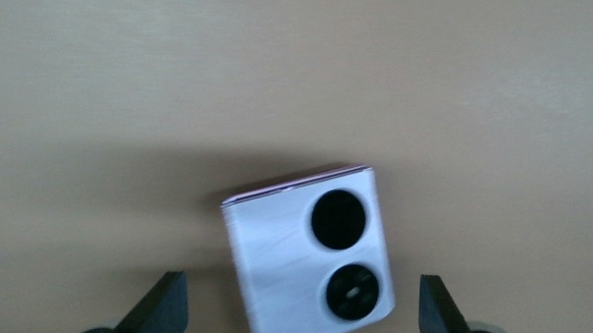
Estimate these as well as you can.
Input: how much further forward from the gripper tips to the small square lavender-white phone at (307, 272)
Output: Approximately 0.3 inches.
